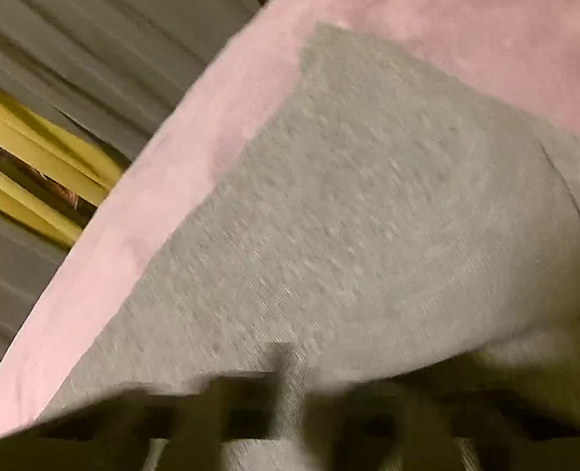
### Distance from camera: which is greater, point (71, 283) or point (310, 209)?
Point (71, 283).

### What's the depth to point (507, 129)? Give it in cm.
17.1cm.

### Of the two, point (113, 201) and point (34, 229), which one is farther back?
Point (34, 229).

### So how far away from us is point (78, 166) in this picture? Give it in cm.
108.9cm.

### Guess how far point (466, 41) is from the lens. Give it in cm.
23.6cm.

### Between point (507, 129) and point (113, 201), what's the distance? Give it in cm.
40.8cm.

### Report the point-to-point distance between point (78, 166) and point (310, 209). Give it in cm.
105.8cm.

